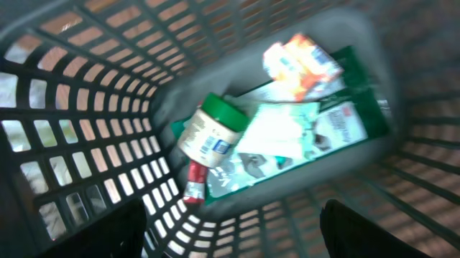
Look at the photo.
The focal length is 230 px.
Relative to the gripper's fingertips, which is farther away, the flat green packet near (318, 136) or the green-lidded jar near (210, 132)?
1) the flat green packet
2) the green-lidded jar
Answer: 1)
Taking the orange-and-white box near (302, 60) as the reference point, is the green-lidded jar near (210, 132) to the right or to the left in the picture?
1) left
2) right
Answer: 1)
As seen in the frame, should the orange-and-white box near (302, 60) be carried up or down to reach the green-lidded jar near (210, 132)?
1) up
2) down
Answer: 2)
